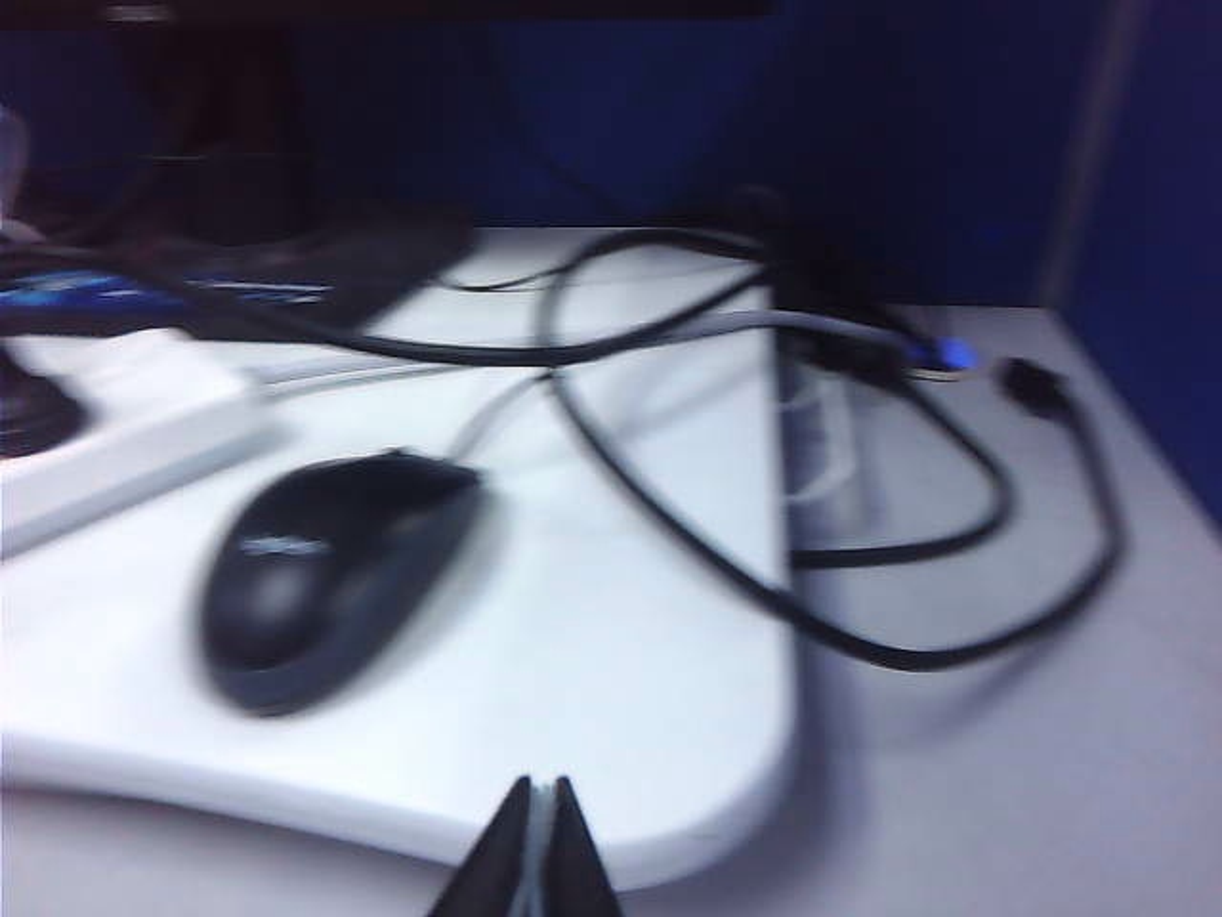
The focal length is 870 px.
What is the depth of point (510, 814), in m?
0.088
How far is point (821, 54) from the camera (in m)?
0.524
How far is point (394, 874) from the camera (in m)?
0.241
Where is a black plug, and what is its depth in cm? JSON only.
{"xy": [1024, 381], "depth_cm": 47.7}
